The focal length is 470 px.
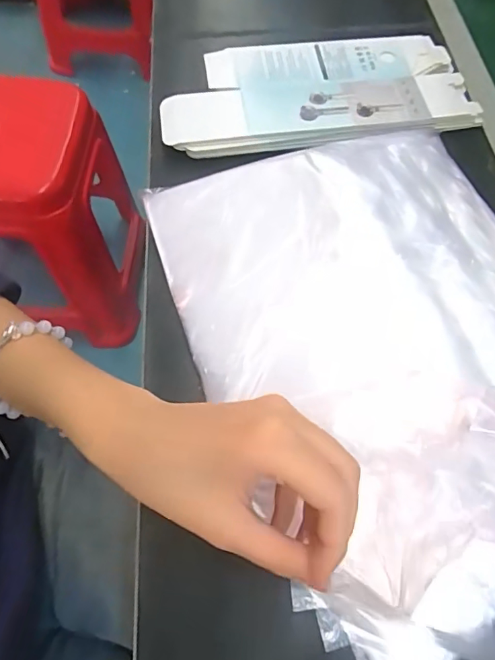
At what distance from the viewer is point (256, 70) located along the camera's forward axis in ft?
1.395

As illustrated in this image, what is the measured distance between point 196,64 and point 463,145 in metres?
0.283

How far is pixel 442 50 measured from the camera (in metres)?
0.433

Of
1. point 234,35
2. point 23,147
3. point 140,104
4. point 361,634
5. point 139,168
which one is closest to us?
point 361,634

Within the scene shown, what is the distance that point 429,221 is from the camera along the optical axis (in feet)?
1.116

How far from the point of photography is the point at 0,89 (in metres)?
0.760

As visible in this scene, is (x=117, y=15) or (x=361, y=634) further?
(x=117, y=15)

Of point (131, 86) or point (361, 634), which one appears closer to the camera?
point (361, 634)

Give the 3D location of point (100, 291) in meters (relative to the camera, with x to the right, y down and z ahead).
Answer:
(-0.276, -0.074, 0.914)

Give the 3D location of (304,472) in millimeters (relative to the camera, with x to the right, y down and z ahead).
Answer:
(25, 62, 206)

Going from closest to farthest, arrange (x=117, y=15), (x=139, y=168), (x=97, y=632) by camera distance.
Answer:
(x=97, y=632) < (x=117, y=15) < (x=139, y=168)

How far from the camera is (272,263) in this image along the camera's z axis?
33.1 cm

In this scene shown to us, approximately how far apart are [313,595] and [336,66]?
0.429m

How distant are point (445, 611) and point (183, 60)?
52.0 centimetres

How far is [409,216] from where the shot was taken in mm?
340

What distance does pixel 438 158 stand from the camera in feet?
1.281

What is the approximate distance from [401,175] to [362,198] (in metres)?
0.057

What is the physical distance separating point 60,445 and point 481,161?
17.26 inches

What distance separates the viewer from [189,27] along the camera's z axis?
46.5 centimetres

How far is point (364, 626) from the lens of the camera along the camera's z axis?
10.08 inches

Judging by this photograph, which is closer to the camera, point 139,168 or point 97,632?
point 97,632

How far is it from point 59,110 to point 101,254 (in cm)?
25.7

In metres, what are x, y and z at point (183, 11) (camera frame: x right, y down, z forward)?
(-0.062, -0.314, 0.456)
